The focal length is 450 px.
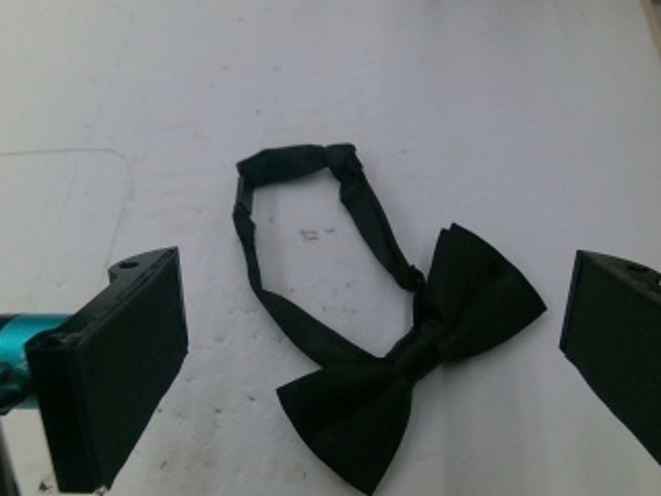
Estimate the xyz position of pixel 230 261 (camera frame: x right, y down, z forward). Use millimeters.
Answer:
(-46, 6, 206)

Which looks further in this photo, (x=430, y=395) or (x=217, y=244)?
(x=217, y=244)

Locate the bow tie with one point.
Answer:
[414, 358]

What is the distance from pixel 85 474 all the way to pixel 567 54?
0.26 meters

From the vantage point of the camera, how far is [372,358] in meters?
0.17

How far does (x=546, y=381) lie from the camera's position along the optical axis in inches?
6.37

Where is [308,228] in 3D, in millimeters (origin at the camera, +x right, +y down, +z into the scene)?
(-10, -9, 206)

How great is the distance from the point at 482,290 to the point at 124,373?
0.13 meters

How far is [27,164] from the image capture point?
0.26m

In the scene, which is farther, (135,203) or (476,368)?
(135,203)

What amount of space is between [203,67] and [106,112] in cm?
6.4

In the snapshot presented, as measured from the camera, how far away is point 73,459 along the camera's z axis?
64 mm

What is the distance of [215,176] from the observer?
9.03 inches

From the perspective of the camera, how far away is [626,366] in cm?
8.0

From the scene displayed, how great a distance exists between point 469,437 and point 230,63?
0.764 ft

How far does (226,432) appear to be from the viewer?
0.17 m

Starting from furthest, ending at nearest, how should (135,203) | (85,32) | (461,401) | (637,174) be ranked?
(85,32) > (135,203) > (637,174) > (461,401)

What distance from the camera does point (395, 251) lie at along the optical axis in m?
0.18
